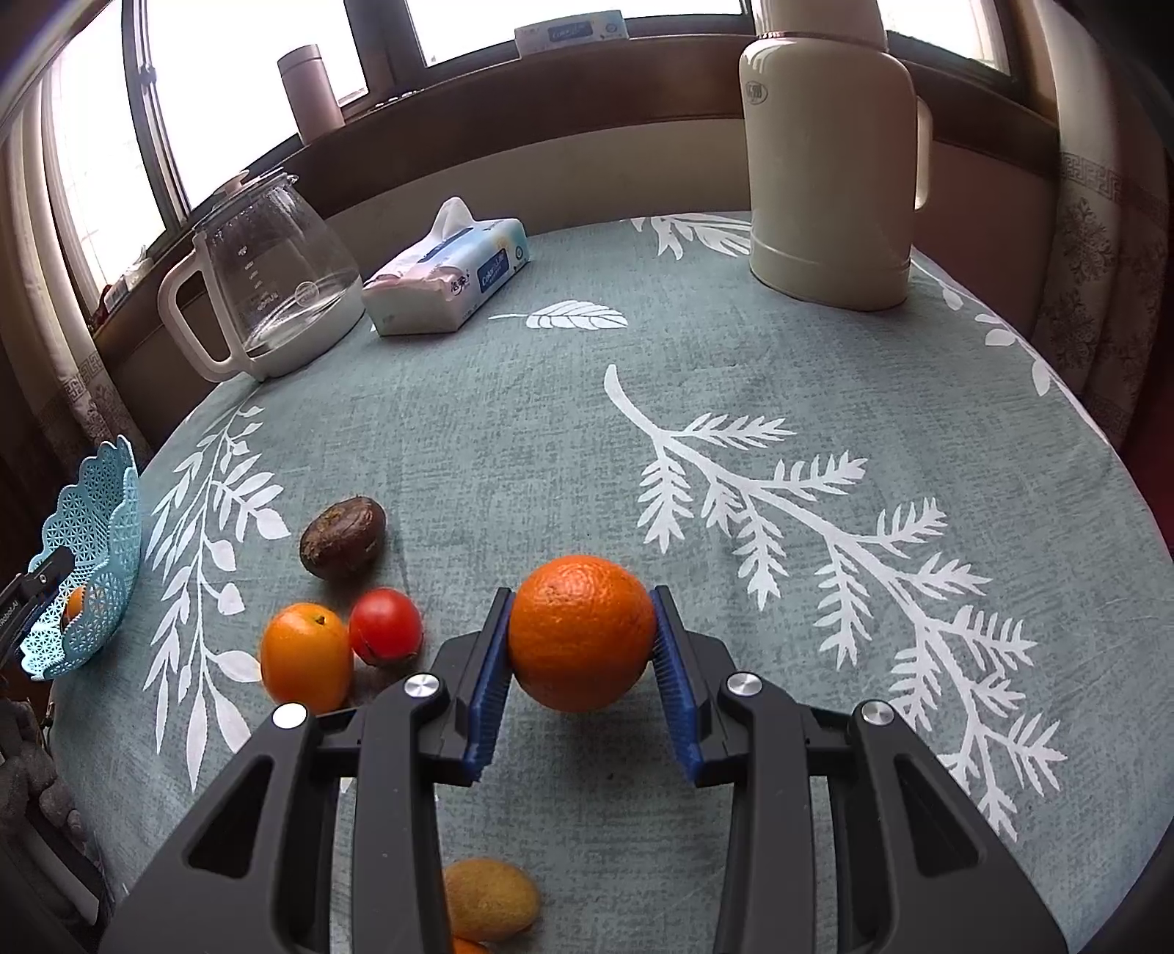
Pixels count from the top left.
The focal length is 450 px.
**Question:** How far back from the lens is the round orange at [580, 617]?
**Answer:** Depth: 9.3 cm.

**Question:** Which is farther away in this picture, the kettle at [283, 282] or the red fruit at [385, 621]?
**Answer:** That's the kettle.

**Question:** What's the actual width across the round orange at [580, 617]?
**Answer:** Somewhere near 3.3 cm.

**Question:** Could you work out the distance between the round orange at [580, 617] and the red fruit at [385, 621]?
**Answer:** Close to 7.9 cm.

